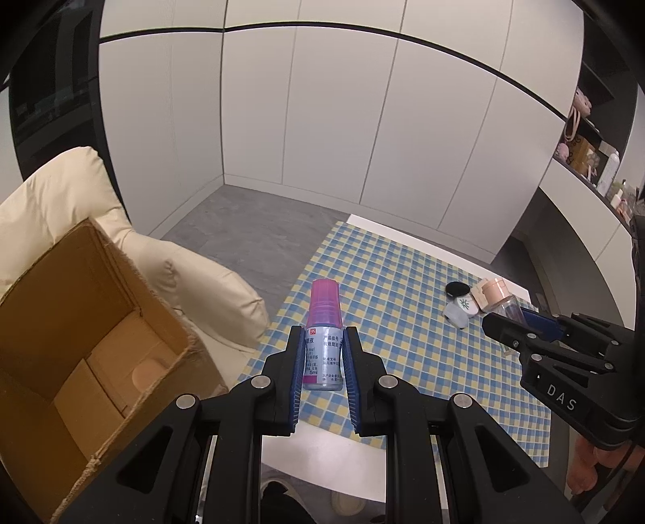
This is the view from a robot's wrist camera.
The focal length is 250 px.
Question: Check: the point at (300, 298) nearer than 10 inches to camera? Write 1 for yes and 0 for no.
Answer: 0

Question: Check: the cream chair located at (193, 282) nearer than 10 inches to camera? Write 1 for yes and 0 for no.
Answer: 0

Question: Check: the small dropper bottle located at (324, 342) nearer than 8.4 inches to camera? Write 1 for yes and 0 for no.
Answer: 1

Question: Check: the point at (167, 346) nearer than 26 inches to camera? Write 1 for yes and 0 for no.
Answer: 1

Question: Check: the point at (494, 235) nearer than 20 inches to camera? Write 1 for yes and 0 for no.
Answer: 0

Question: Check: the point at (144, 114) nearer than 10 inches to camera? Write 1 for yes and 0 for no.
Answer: 0

